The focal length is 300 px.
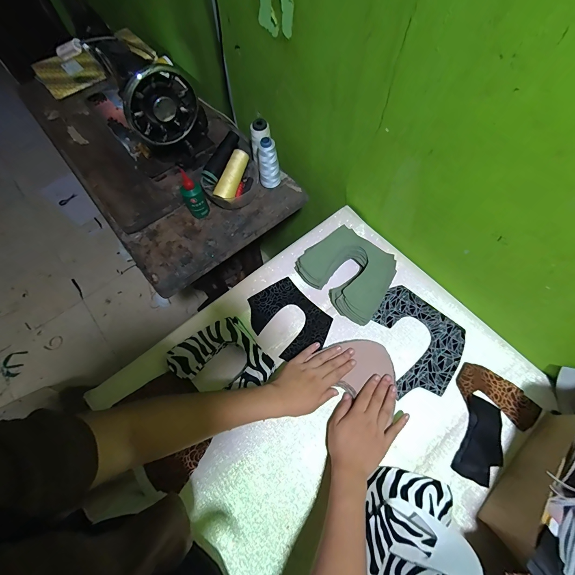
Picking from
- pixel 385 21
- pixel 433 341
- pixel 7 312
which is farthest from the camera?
pixel 7 312

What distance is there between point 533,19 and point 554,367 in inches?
18.16

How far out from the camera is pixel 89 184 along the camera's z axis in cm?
69.1

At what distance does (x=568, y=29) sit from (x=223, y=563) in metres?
0.698

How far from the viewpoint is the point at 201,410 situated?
38.2 cm

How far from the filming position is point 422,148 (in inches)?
16.84

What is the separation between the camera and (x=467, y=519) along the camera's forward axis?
0.419 meters

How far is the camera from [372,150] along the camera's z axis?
1.666 ft

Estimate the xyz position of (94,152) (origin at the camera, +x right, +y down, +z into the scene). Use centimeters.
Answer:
(-45.6, -32.1, 71.3)

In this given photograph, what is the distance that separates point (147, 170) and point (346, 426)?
2.224 feet

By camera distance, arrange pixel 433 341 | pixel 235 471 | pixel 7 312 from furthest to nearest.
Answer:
1. pixel 7 312
2. pixel 433 341
3. pixel 235 471

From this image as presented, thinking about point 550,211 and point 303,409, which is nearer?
point 550,211

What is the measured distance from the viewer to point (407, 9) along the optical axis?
336mm

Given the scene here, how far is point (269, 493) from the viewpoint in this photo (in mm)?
453

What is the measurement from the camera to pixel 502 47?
289 mm

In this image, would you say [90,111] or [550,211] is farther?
[90,111]

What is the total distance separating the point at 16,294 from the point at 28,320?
19.2 cm

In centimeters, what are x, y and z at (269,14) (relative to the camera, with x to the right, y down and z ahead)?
(-2.9, -45.2, 49.6)

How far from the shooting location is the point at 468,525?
0.414 m

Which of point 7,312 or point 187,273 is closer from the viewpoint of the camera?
point 187,273

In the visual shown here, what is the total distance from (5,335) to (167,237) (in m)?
1.173

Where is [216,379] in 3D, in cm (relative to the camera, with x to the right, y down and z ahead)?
(-12.4, 16.1, 52.6)

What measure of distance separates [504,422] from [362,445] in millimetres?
237
